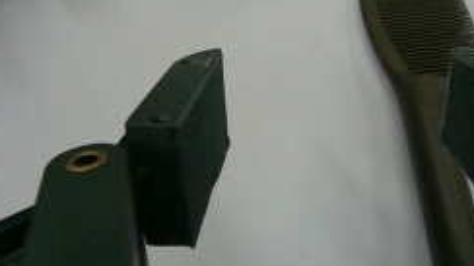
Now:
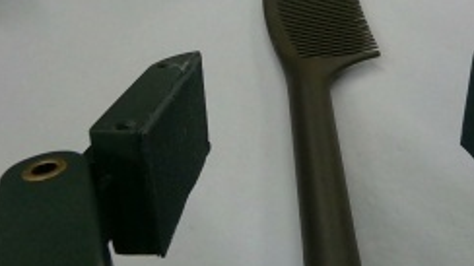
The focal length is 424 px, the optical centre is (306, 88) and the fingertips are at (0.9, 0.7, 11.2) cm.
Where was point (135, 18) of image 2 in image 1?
[216, 14]
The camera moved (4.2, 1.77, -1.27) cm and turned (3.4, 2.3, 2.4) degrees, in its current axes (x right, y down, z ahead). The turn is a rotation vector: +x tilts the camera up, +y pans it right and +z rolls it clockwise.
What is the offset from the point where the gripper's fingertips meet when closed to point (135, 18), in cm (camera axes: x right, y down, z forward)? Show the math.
Same point in image 1: (216, 14)
Lens distortion: small
Corrected for the turn = (216, 14) rotated by (-3.4, -2.3, -2.4) degrees = (196, 43)
Parallax in x = 196 - 135 = 61 px
Pixels from centre = 196 - 306 = -110 px
Depth = (focal length × move right - pixels from centre × move ahead) / parallax = (424 × 4.2 - (-110) × (-1.27)) / 61 = (1780.8 - 139.7) / 61 = 1641.1 / 61 = 26.9 cm
Right of the camera = (x - centre x) × depth / focal length = (135 - 306) × 26.9 / 424 = -10.8 cm
Down from the camera = (y - centre y) × depth / focal length = (18 - 88) × 26.9 / 424 = -4.4 cm
From the fingertips = (right, down, depth) - fingertips = (-10.8, -4.4, 26.9) - (0.9, 0.7, 11.2) = (-11.7, -5.1, 15.7) cm
Between the fingers? no
